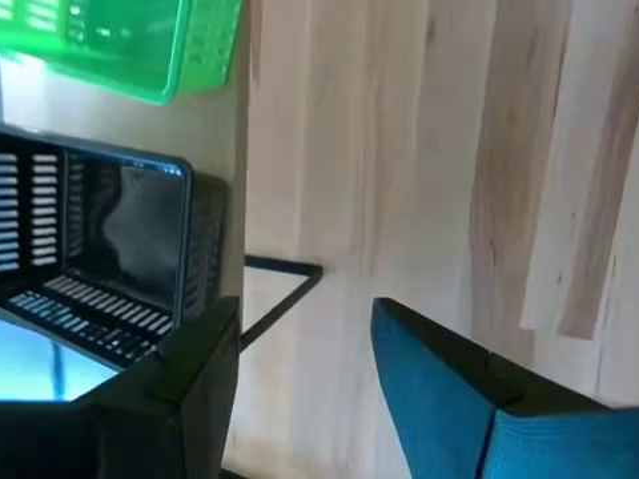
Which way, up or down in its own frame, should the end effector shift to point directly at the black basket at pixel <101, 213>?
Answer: It's down in the gripper's frame.
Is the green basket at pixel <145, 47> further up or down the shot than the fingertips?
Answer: In the shot, the green basket at pixel <145, 47> appears further up.
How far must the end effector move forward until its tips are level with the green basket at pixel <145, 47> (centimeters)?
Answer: 16.3 cm from the fingertips.
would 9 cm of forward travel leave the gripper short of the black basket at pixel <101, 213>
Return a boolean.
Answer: true
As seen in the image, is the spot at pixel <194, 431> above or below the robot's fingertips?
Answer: The spot at pixel <194, 431> appears below the robot's fingertips in the image.
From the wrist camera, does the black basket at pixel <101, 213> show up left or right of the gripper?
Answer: It's left for the black basket at pixel <101, 213>.
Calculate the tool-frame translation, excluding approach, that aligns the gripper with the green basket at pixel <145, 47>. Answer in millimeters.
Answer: You'd move 82 mm left and 76 mm up.
